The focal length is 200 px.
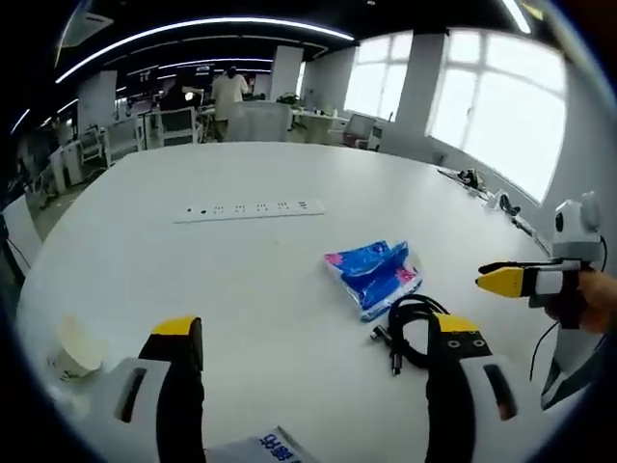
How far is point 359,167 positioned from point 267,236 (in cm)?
51.1

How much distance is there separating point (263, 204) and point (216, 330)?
0.874ft

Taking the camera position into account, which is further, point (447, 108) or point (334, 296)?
point (447, 108)

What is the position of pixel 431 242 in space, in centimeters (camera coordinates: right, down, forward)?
(24.6, 2.8, 38.2)

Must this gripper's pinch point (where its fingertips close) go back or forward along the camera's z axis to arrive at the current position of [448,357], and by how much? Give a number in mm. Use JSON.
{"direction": "back", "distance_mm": 68}

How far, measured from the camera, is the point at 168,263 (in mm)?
227

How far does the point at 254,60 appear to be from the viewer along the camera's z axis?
4.107m

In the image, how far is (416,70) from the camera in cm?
196.9

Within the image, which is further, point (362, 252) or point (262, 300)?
point (362, 252)

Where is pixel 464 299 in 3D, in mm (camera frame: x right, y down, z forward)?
(249, 117, 259)

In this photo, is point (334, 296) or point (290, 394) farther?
point (334, 296)

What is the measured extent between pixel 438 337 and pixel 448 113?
9.165 feet

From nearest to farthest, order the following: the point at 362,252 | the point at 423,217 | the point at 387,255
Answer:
the point at 387,255, the point at 362,252, the point at 423,217

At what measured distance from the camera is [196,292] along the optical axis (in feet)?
0.676

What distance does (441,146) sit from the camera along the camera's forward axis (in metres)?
1.995

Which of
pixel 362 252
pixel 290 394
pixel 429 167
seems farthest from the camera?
pixel 429 167

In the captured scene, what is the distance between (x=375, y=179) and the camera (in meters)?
0.624

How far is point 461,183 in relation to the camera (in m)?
0.987

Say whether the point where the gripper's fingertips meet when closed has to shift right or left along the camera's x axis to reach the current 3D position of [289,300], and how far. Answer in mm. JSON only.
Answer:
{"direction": "left", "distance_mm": 28}

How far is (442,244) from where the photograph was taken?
0.385 metres

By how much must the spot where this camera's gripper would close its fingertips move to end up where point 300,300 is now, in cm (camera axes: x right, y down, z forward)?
(-1.5, 3.3, 10.6)

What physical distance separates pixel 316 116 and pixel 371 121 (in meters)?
0.857

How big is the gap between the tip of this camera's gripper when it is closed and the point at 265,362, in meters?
0.097

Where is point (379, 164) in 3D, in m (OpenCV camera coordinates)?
(0.274, -0.278, 0.813)

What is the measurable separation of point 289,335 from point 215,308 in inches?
3.48

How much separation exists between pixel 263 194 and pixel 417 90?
2.919 m

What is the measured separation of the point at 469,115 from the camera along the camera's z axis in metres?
1.548
